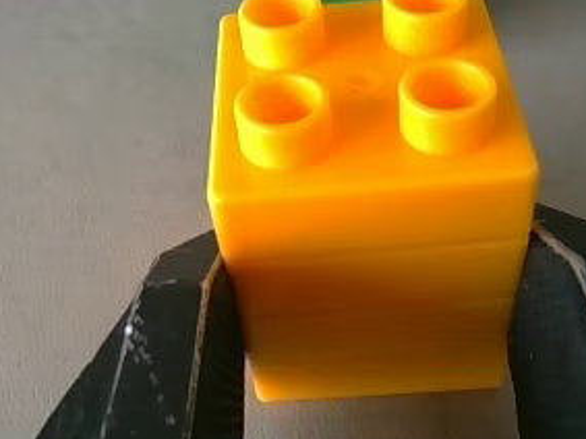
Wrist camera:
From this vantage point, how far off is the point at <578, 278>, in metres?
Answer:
Roughly 0.074 metres.
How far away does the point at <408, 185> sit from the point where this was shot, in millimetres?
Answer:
I'd estimate 77 millimetres.
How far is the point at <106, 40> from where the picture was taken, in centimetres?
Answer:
Roughly 16.6 centimetres from the viewpoint.
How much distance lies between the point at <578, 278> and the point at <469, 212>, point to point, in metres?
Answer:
Best guess: 0.012 metres.
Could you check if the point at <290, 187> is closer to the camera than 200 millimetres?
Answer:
Yes
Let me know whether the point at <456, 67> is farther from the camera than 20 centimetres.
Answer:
No
